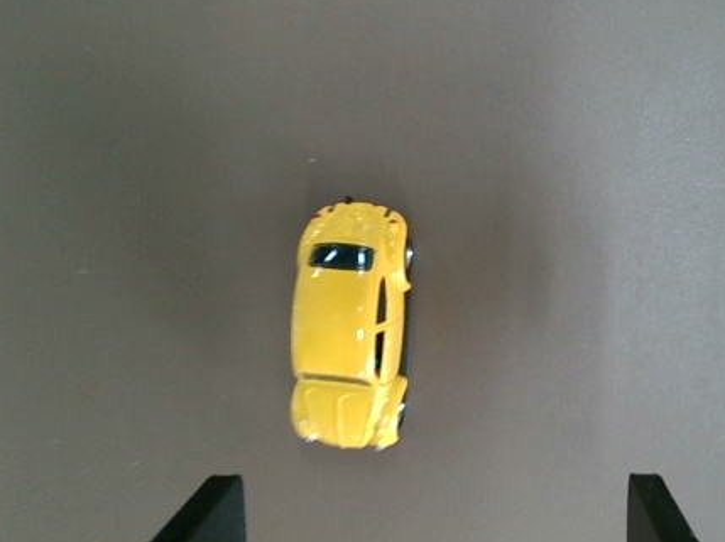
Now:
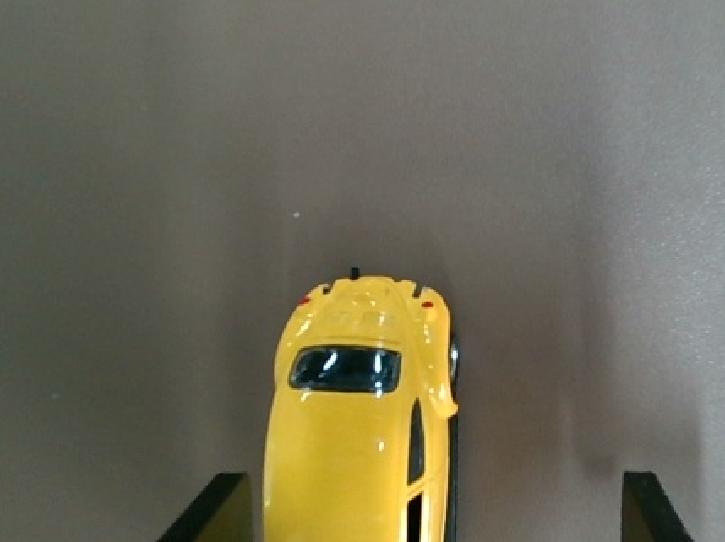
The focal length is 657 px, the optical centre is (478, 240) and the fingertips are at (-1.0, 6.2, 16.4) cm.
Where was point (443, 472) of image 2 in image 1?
[399, 322]
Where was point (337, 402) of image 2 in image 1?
[334, 277]
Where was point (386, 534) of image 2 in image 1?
[362, 350]
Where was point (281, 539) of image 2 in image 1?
[301, 353]
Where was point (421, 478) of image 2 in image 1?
[384, 322]
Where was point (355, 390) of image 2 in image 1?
[346, 270]
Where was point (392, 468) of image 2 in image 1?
[366, 315]
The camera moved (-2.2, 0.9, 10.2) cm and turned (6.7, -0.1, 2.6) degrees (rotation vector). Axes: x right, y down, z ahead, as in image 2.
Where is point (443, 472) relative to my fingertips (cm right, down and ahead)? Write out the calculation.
Same point in image 1: (399, 322)
Lens distortion: small
Corrected for the turn = (399, 322) rotated by (-6.7, 0.1, -2.6) degrees = (404, 405)
Disparity in y = 405 - 472 = -67 px
Pixels from centre = 405 - 240 = 165 px
Depth = (focal length × move down - pixels from centre × move ahead) / disparity = (657 × 0.9 - 165 × 10.2) / (-67) = (591.3 - 1683) / (-67) = -1091.7 / (-67) = 16.3 cm
Right of the camera = (x - centre x) × depth / focal length = (443 - 478) × 16.3 / 657 = -0.9 cm
Down from the camera = (y - centre y) × depth / focal length = (472 - 240) × 16.3 / 657 = 5.8 cm
Offset = (right, down, depth) - fingertips = (-0.9, 5.8, 16.3) - (-1.0, 6.2, 16.4) = (0.1, -0.4, -0.1) cm
Is that point where the fingertips would close? yes
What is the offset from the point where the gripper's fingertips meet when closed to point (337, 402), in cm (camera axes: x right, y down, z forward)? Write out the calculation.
Same point in image 1: (334, 277)
Lens distortion: small
Corrected for the turn = (334, 277) rotated by (-6.7, 0.1, -2.6) degrees = (337, 361)
Disparity in y = 361 - 402 = -41 px
Pixels from centre = 361 - 240 = 121 px
Depth = (focal length × move down - pixels from centre × move ahead) / disparity = (657 × 0.9 - 121 × 10.2) / (-41) = (591.3 - 1234.2) / (-41) = -642.9 / (-41) = 15.7 cm
Right of the camera = (x - centre x) × depth / focal length = (337 - 478) × 15.7 / 657 = -3.4 cm
Down from the camera = (y - centre y) × depth / focal length = (402 - 240) × 15.7 / 657 = 3.9 cm
Offset = (right, down, depth) - fingertips = (-3.4, 3.9, 15.7) - (-1.0, 6.2, 16.4) = (-2.4, -2.3, -0.7) cm
Is that point where the fingertips would close? no
